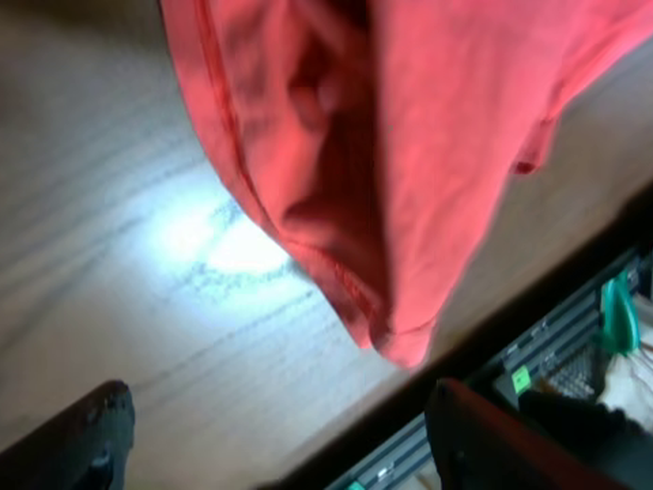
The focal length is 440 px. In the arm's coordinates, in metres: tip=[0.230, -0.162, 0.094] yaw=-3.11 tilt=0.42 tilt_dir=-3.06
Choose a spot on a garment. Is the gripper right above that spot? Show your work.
Garment: pixel (374, 106)
Where the gripper would land: (177, 228)
Gap right in the image ≈ 0.057 m
Gap up in the image ≈ 0.052 m
Image right, in the arm's axes = (cos(yaw), sin(yaw)) = (cos(-3.11), sin(-3.11)) = (-1.000, -0.032)
Image up, in the arm's axes = (-sin(yaw), cos(yaw)) = (0.032, -1.000)
Move = gap right × image right + gap up × image up = 0.057 × (-1.000, -0.032) + 0.052 × (0.032, -1.000) = (-0.055, -0.054) m
Target = tip + move = (0.230, -0.162) + (-0.055, -0.054) = (0.175, -0.216) m
Distance to move = √((-0.055)² + (-0.054)²) = 0.077 m
Lined up (within 0.02 m)? 0.077 ≥ 0.02, so no
